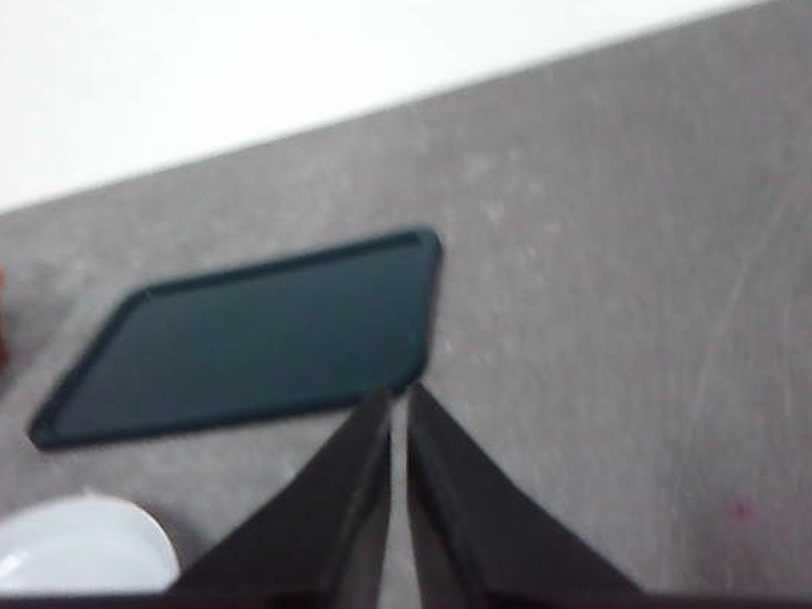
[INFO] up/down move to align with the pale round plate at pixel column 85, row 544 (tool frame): 19.2 cm down
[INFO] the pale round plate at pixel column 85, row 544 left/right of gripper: left
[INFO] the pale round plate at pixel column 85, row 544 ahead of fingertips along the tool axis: 16.0 cm
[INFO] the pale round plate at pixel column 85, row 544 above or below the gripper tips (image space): below
